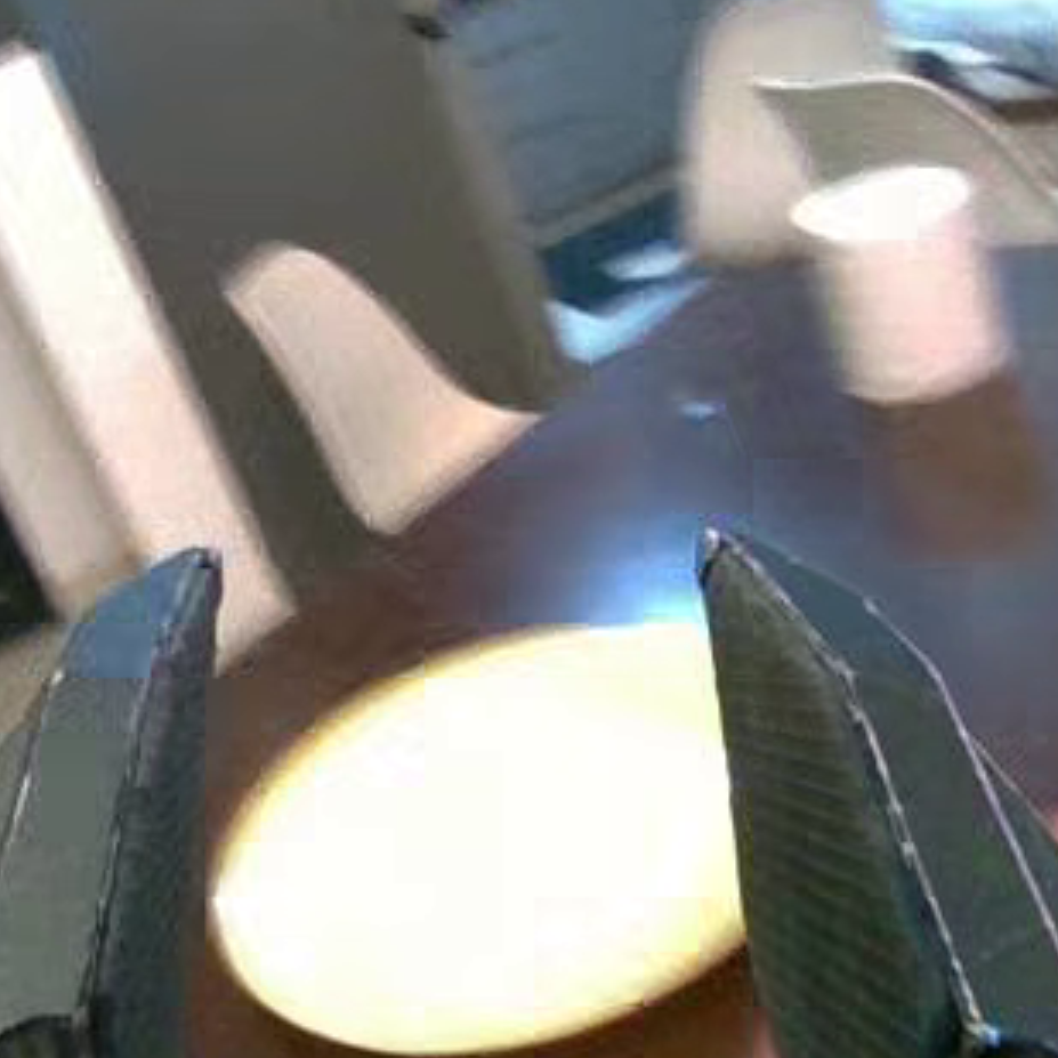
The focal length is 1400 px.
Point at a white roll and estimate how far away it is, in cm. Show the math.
Position in the image: (905, 268)
Edge pixels: (871, 171), (941, 394)
Size in the image = √((941 − 871)² + (394 − 171)²) = 234 px
True size ≈ 11.5 cm
Distance from the camera = focal length × true size / size in the image = 1400 × 11.5 / 234 = 68.8 cm
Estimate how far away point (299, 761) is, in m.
0.594
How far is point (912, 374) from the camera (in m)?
0.679
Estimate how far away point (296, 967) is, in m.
0.456
